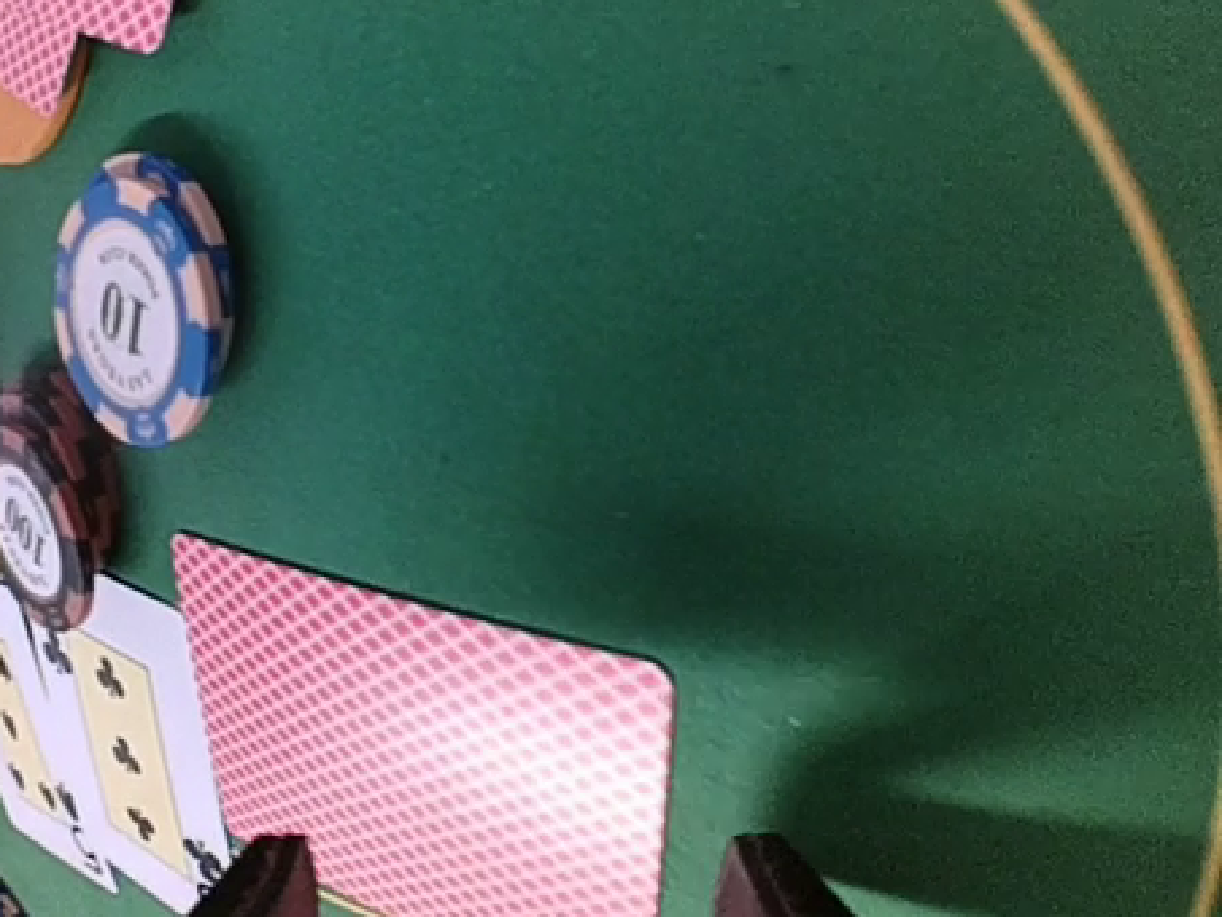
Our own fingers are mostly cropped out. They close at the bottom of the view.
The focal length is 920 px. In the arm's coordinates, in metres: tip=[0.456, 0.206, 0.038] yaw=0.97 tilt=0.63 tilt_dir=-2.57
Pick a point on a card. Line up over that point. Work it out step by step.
Card: pixel (36, 753)
Spot straight below the gripper: (602, 804)
Error right in the image ≈ -0.162 m
Error up in the image ≈ -0.055 m, ignoring height (the point only appears above the landing spot because of the viewpoint)
Image right, in the arm's axes = (cos(yaw), sin(yaw)) = (cos(0.97), sin(0.97)) = (0.565, 0.825)
Image up, in the arm's axes = (-sin(yaw), cos(yaw)) = (-0.825, 0.565)
Move = error right × image right + error up × image up = -0.162 × (0.565, 0.825) + (-0.055) × (-0.825, 0.565) = (-0.046, -0.165) m
Goal = tip + move = (0.456, 0.206) + (-0.046, -0.165) = (0.410, 0.041) m
Distance to move = √((-0.046)² + (-0.165)²) = 0.171 m
Already lined up (within 0.02 m)? 0.171 ≥ 0.02, so no
